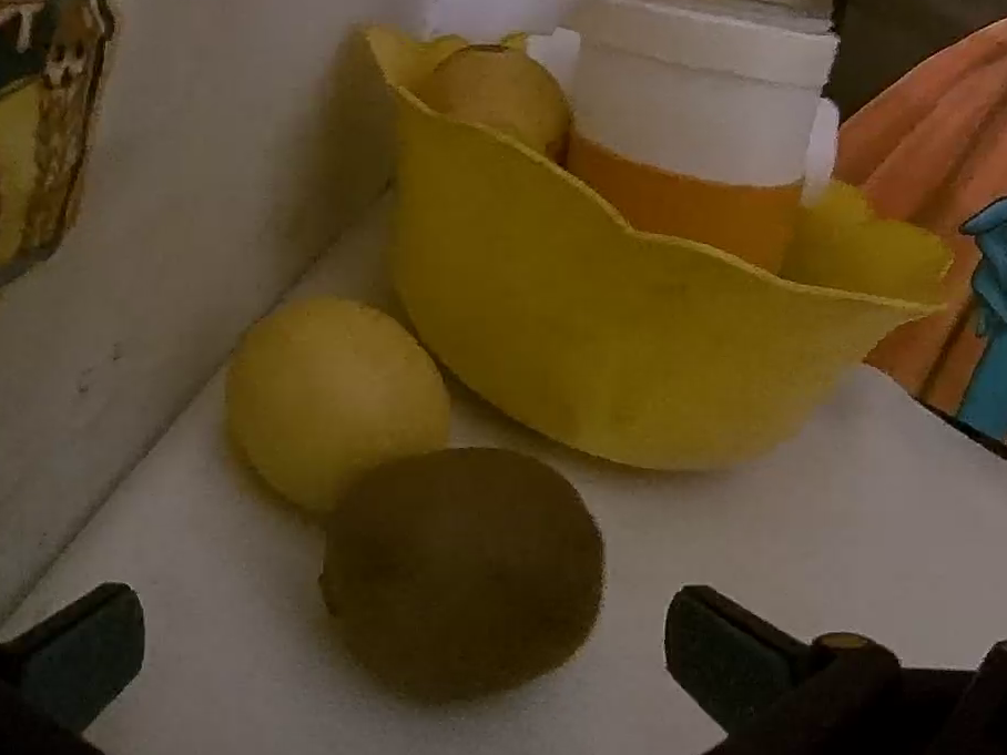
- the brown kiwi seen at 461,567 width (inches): 2.4
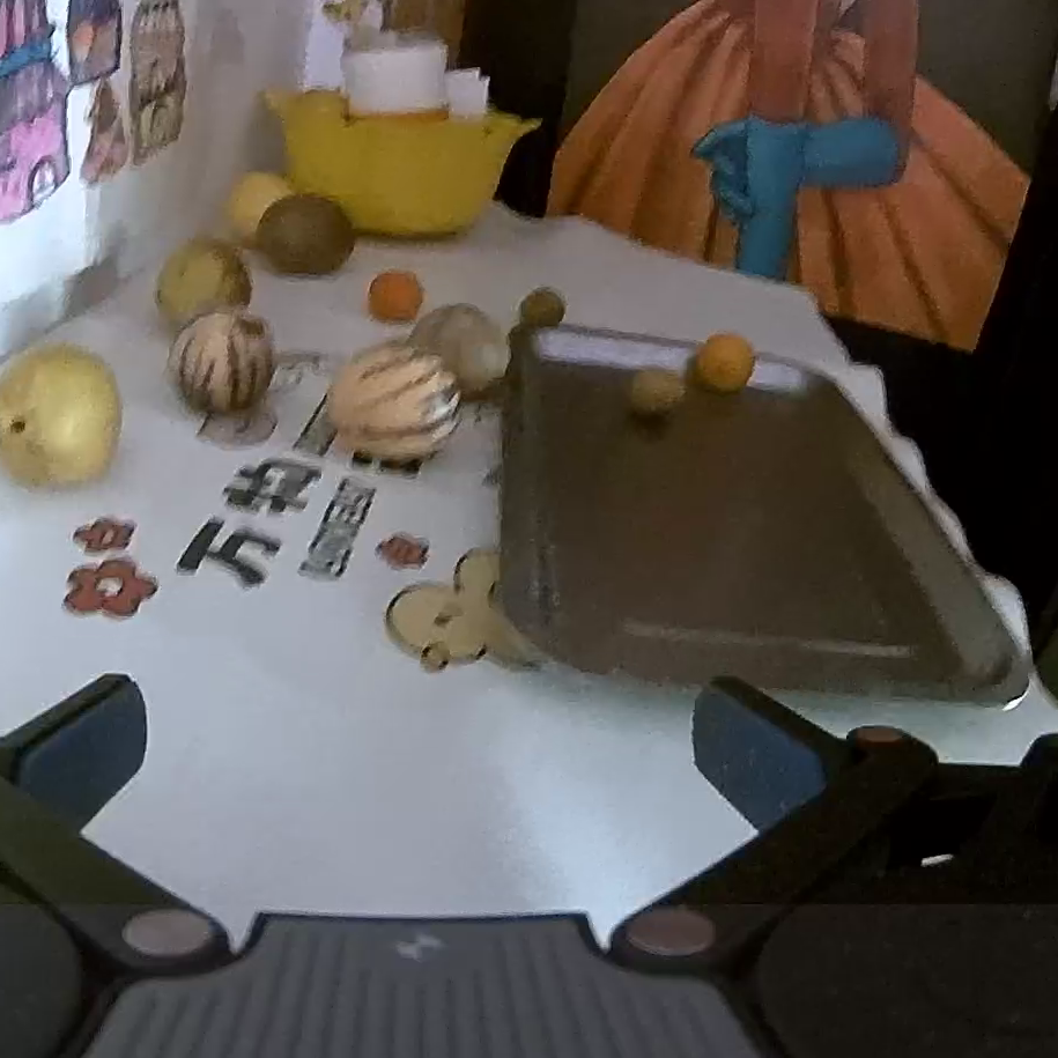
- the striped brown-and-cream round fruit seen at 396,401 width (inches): 2.1
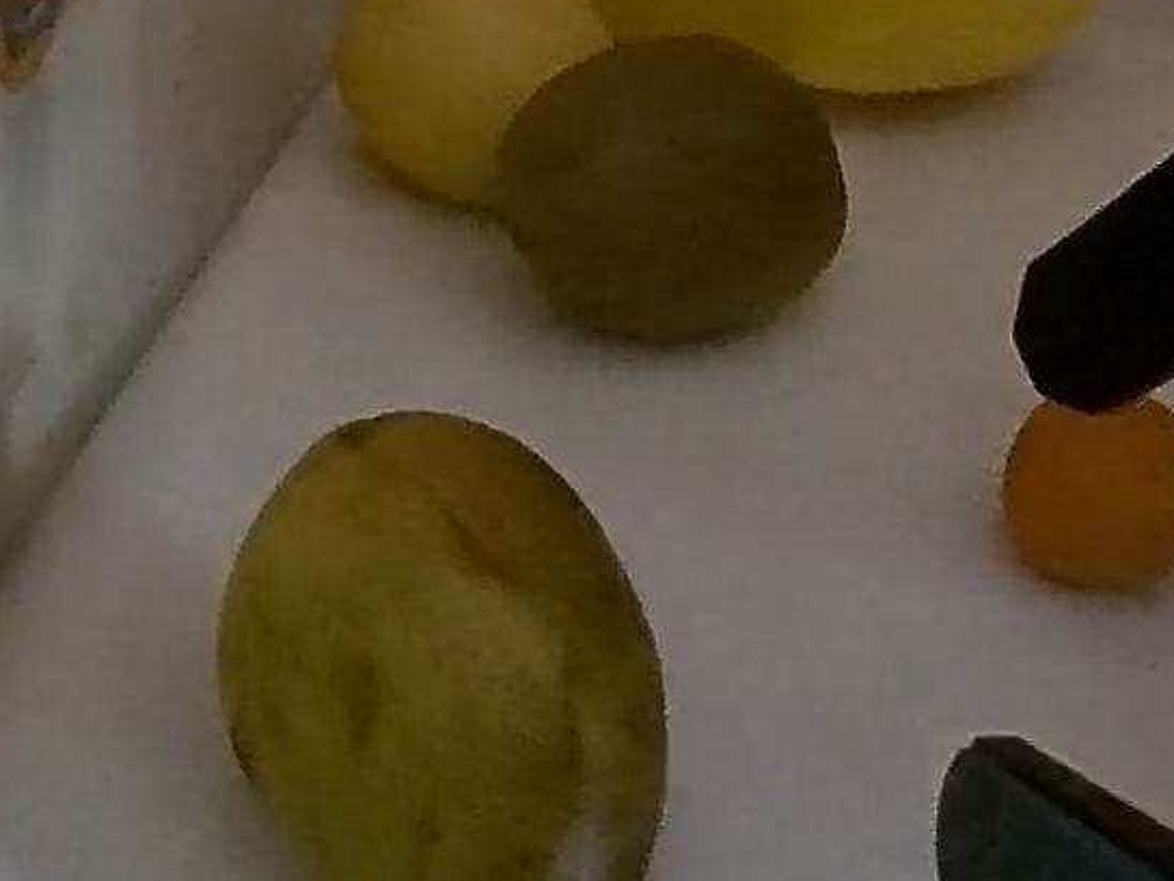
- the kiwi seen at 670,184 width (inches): 2.4
